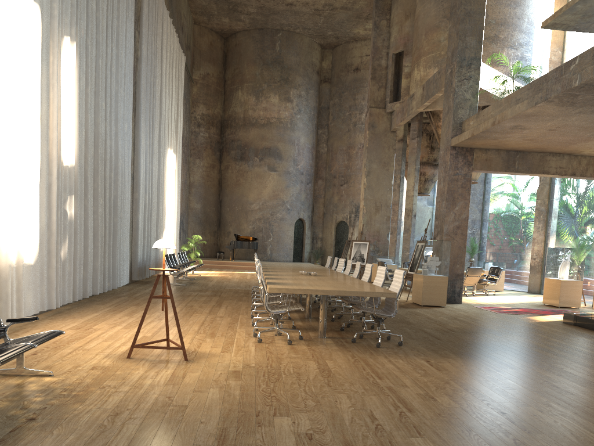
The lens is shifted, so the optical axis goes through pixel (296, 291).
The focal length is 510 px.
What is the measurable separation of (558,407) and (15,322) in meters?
4.83

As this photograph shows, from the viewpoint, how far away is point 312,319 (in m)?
8.90

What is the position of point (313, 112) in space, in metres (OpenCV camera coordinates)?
(0.85, -9.23, 26.31)

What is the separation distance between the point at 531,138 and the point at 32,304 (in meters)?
10.4

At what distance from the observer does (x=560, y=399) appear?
4688 millimetres

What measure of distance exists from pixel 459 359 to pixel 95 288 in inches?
285

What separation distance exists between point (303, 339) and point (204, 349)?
1.52m

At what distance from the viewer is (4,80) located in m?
6.25

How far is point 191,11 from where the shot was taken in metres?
23.2

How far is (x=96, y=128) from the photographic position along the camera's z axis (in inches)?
389

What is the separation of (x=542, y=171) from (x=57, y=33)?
36.0ft

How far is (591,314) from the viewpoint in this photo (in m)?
10.1

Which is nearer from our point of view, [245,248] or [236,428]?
[236,428]

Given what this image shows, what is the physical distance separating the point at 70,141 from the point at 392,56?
1395 cm

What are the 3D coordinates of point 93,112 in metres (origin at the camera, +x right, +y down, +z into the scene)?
(-3.86, -3.39, 9.66)

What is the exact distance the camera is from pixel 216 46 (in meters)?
25.5

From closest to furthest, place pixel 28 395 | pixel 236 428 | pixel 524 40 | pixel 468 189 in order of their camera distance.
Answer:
pixel 236 428 < pixel 28 395 < pixel 468 189 < pixel 524 40

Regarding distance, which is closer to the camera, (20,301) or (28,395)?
(28,395)

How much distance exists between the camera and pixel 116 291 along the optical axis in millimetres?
11830

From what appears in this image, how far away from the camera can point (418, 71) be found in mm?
16502

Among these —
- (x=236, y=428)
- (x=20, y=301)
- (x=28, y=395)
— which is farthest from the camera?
(x=20, y=301)

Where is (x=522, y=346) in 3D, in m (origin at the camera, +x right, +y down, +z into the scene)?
(3.25, 0.78, 7.34)

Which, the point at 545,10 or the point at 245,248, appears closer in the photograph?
the point at 545,10
